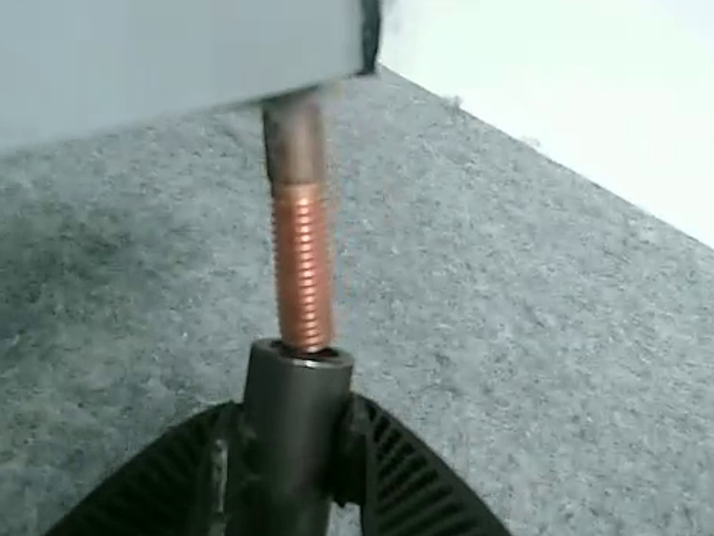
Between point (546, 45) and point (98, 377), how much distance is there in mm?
348

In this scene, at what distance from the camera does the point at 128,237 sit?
30.6cm

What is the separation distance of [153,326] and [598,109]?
0.318m

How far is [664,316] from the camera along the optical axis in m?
0.369

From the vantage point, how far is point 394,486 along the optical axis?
0.331 feet

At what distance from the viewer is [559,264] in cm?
38.1

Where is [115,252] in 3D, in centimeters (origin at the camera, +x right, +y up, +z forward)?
(-10.6, 0.7, 29.7)

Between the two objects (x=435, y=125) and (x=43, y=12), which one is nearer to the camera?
(x=43, y=12)

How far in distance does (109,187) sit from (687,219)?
34.6 cm

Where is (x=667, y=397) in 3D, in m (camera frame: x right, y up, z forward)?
(0.141, -0.059, 0.320)

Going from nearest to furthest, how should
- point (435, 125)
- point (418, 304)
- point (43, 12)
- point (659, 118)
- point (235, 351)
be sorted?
point (43, 12), point (235, 351), point (418, 304), point (659, 118), point (435, 125)

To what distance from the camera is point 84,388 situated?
0.241 metres

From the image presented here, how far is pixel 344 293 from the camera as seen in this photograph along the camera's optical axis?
0.317m

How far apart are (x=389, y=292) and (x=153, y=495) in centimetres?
23.8

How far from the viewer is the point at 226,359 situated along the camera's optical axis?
268mm

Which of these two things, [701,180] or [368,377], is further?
[701,180]

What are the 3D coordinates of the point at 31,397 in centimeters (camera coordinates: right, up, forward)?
(-11.2, -4.5, 23.2)

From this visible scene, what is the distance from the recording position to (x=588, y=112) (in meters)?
0.452

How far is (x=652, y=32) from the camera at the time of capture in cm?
41.5

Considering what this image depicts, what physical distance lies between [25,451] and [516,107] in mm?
377

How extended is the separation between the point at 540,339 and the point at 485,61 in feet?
0.751

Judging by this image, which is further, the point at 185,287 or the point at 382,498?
the point at 185,287

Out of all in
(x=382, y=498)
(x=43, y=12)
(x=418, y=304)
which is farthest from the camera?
(x=418, y=304)
